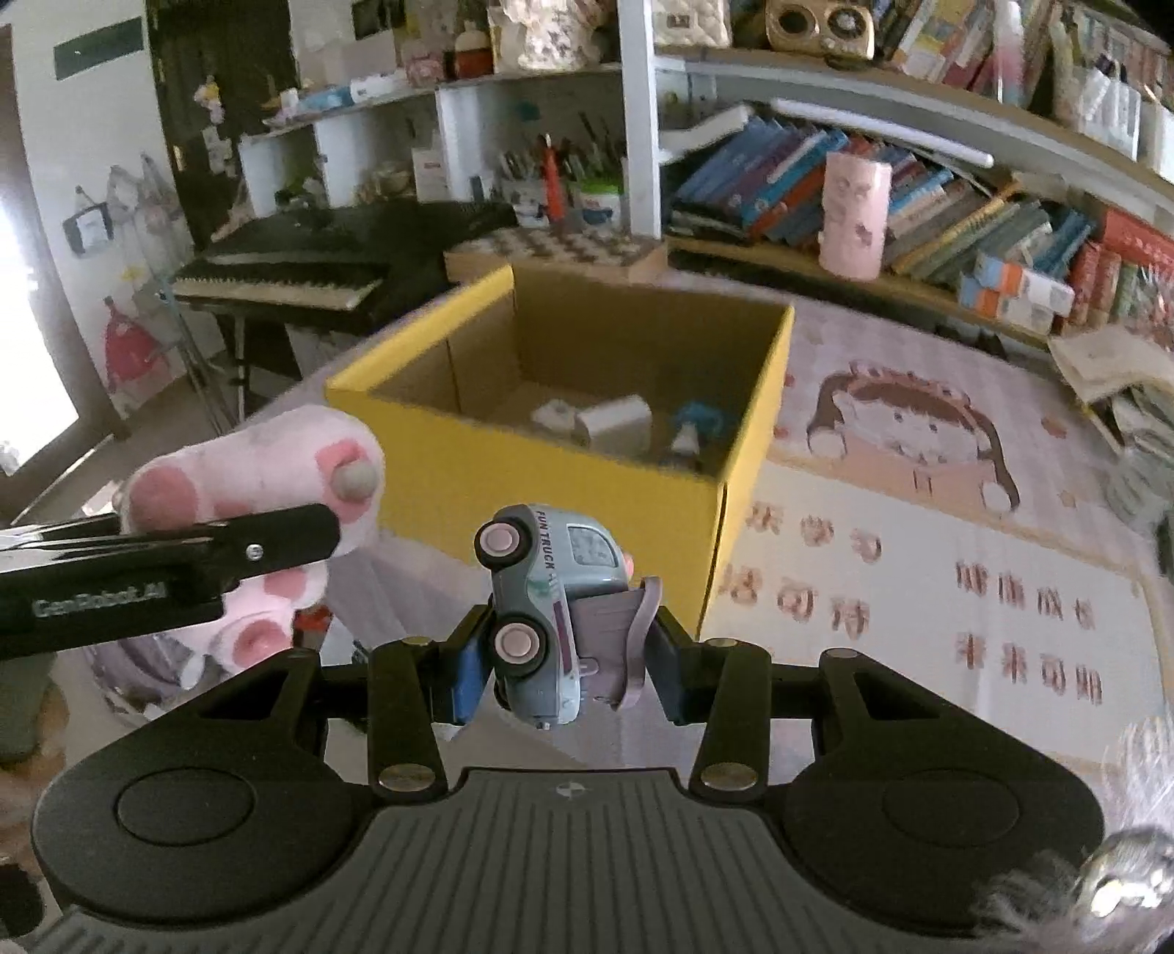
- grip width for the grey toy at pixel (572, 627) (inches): 1.5
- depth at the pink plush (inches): 6.8
